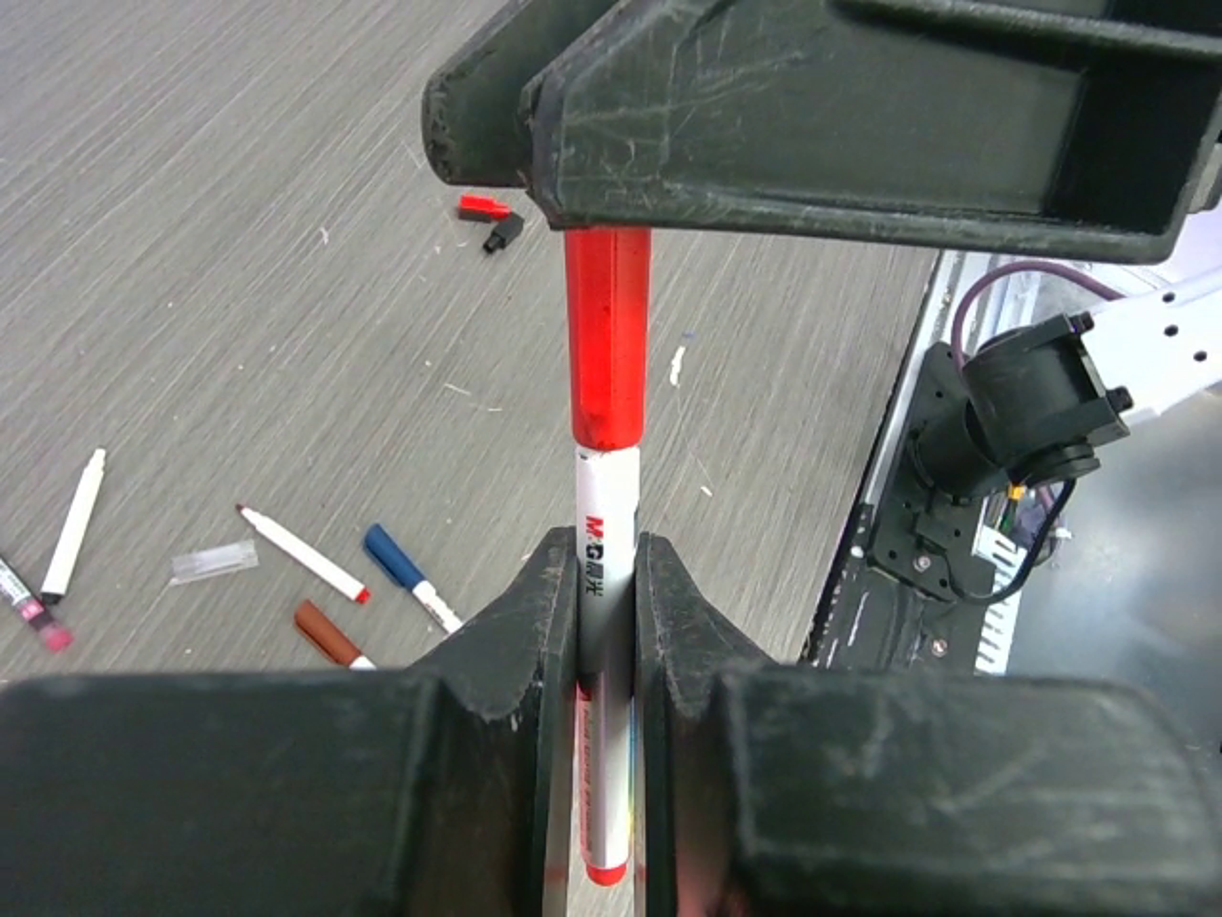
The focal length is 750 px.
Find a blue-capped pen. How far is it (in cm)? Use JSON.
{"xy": [388, 554], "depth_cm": 41.1}
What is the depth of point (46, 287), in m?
0.426
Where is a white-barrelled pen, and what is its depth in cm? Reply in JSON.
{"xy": [73, 530], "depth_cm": 37.7}
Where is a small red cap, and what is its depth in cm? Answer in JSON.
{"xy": [608, 874], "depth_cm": 15.4}
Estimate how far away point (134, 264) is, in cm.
44.4
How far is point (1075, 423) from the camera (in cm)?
40.0
